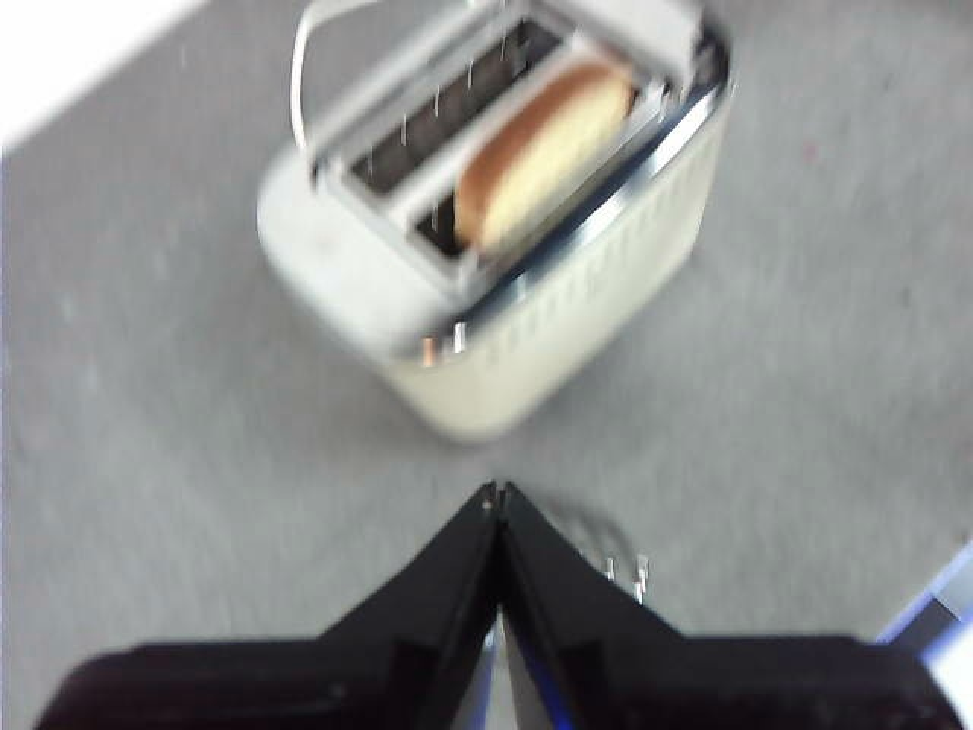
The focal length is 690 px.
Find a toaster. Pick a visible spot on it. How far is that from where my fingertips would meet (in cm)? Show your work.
Where the fingertips would meet: at (503, 532), depth ≈ 12.3 cm
Toaster: at (475, 335), depth ≈ 31.7 cm
Forward = object depth − fingertip depth = 31.7 − 12.3 = 19.4 cm
Right of the fingertips ≈ -1.2 cm
Down from the fingertips ≈ -4.4 cm
Straight-line distance = √(forward² + right² + down²) = √(19.4² + (-1.2)² + (-4.4)²) = 19.9 cm
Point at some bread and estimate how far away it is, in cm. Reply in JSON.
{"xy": [541, 148], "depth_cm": 31.0}
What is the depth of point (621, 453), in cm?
46.8
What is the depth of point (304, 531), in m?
0.482
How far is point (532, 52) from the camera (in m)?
0.394
